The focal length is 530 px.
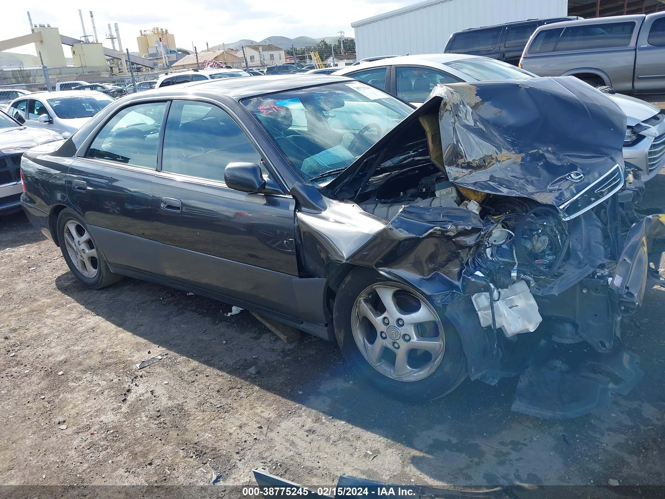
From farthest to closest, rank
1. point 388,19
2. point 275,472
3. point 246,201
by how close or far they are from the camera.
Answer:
point 388,19 > point 246,201 > point 275,472

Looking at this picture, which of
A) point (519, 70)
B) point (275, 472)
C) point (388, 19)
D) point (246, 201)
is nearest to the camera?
point (275, 472)

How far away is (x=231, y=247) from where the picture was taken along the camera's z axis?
11.4 feet

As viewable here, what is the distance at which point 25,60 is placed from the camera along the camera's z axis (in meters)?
70.4

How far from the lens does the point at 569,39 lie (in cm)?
1049

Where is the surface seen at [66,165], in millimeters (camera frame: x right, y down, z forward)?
(-2328, -735, 4598)

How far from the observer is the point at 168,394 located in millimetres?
3344

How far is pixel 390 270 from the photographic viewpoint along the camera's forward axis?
8.94ft

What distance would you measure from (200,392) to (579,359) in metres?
2.26

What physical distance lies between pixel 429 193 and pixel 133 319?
8.76 feet

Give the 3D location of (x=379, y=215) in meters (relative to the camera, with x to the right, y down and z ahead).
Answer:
(0.28, -0.20, 3.14)

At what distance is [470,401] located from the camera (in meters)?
2.91

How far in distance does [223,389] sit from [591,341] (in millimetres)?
2143

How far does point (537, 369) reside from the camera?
283cm

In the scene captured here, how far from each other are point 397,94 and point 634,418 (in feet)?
17.8

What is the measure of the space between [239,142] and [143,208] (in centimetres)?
98

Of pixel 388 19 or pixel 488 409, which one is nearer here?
pixel 488 409

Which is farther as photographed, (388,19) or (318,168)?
(388,19)

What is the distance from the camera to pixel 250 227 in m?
3.30

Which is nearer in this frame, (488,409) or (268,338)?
(488,409)

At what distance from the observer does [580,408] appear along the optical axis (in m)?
2.61

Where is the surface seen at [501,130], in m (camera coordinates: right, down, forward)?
(0.95, -0.67, 2.96)

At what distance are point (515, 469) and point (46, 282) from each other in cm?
486
